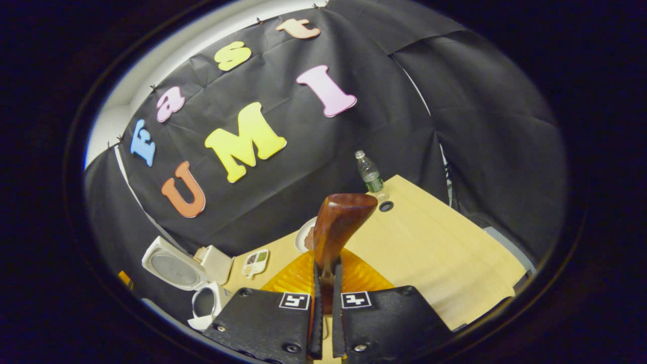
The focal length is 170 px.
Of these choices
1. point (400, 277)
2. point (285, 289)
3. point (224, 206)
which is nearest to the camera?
point (285, 289)

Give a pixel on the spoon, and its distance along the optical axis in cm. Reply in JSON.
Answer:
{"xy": [338, 227], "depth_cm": 9.0}

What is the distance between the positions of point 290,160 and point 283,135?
136 millimetres

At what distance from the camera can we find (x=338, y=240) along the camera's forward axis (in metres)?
0.096

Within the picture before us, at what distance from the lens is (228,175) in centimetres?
70.5

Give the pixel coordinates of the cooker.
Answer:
[174,268]

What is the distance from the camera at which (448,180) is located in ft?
2.852

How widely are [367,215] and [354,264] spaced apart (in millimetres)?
52

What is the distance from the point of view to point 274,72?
0.592m

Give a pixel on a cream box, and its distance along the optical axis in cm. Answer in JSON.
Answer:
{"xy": [217, 263], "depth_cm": 59.1}

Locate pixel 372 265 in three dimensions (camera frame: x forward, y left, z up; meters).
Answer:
(0.364, -0.124, -0.236)

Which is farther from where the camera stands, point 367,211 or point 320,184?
point 320,184

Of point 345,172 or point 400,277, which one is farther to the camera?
point 345,172

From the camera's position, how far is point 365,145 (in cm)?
72.6

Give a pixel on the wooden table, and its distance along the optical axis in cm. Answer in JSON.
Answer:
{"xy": [429, 242], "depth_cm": 32.4}

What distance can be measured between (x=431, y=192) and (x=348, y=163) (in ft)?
1.947

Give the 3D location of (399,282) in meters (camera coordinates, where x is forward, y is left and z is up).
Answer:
(0.277, -0.168, -0.247)

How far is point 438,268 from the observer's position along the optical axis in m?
0.247

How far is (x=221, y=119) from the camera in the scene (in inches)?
24.66

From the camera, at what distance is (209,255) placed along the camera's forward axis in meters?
0.580

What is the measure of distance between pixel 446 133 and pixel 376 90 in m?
0.451
